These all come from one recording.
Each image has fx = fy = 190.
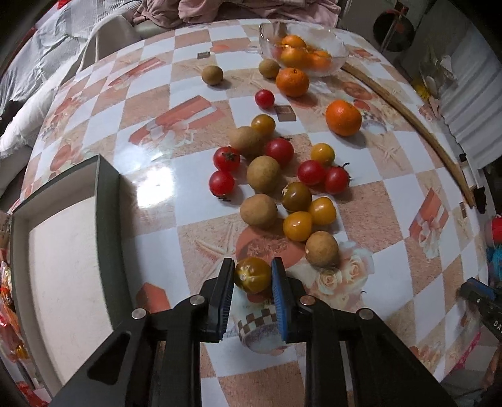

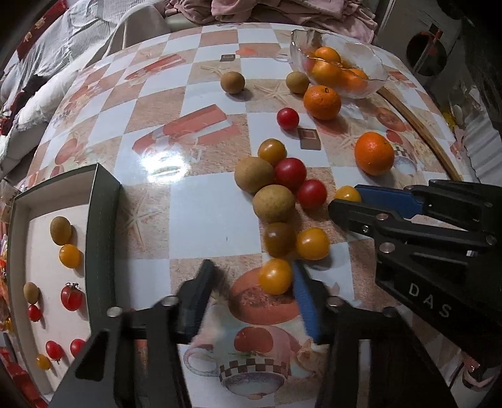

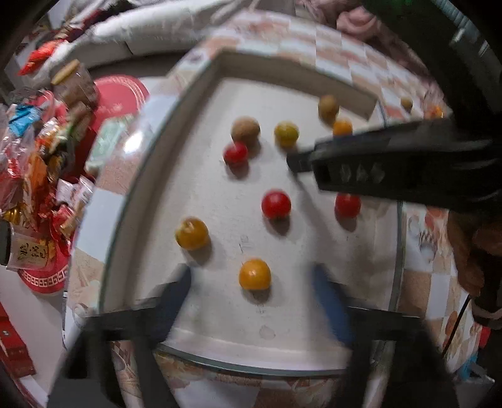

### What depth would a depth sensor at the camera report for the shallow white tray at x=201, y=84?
16.0 cm

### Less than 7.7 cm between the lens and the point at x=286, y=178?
no

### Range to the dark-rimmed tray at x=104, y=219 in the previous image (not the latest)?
11.6 cm

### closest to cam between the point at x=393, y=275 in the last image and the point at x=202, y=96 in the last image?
the point at x=393, y=275 in the last image

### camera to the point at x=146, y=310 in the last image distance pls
6.6 cm

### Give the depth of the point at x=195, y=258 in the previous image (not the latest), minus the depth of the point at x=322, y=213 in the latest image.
-2.7 cm

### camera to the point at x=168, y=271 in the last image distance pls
12.8 cm

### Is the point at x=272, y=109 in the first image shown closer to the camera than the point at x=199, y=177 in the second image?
no

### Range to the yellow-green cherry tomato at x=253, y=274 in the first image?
10.9 cm

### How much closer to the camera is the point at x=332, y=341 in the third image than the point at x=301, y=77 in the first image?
3.5 cm

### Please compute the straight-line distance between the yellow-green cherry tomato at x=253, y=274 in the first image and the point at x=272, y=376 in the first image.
9.3 cm

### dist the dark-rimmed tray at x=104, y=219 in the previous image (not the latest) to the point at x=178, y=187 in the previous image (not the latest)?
6.6 cm

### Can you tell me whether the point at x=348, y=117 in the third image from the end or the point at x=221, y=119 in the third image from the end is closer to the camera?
the point at x=348, y=117 in the third image from the end

